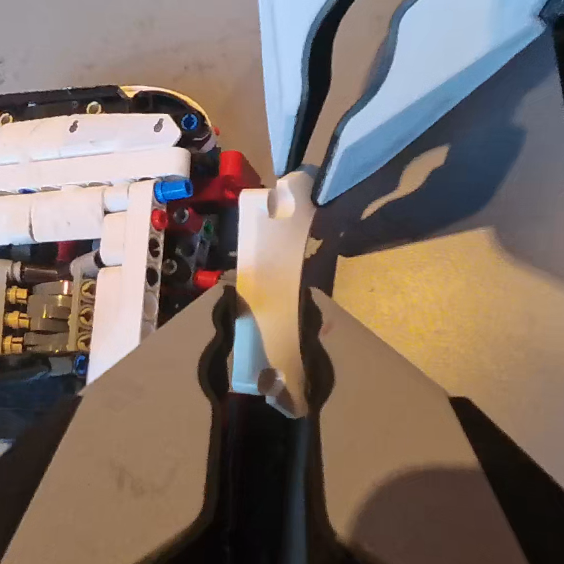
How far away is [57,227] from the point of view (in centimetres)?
15.6

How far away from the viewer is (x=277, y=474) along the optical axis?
16.1 centimetres

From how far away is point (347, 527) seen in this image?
2.69 inches

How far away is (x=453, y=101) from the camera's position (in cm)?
12.2

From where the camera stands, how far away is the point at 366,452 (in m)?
0.081

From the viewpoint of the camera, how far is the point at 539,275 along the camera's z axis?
0.157m

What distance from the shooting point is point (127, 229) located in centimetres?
14.7
